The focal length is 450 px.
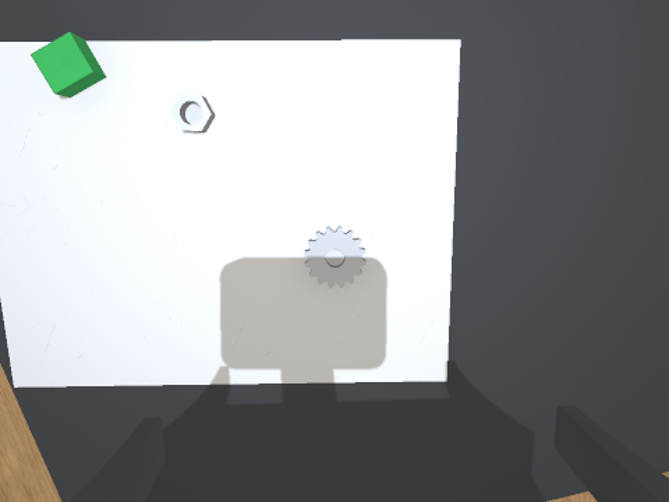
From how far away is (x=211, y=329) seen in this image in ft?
1.253

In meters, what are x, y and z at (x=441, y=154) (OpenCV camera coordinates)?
(0.084, -0.076, 0.357)

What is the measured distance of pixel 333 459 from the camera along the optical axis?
0.406 meters

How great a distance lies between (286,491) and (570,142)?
0.384 metres

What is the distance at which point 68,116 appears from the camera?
34.9cm

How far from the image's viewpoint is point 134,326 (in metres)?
0.381

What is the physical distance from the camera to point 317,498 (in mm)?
413

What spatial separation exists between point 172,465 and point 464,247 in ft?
1.047

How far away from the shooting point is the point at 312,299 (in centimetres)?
37.8

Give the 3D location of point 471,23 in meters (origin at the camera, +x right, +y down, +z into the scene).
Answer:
(0.103, -0.170, 0.339)

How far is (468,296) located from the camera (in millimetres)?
379

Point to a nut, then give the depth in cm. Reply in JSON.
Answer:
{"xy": [181, 109], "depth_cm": 33.9}

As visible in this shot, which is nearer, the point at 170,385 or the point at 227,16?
the point at 227,16

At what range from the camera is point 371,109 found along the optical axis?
35.0cm

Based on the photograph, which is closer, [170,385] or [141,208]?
[141,208]

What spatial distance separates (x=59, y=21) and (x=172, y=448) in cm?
35.5

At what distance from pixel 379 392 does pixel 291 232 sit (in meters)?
0.159

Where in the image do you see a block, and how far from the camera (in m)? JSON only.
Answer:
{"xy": [68, 64], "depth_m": 0.321}

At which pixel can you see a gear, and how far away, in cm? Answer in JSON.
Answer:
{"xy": [335, 271], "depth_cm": 36.5}
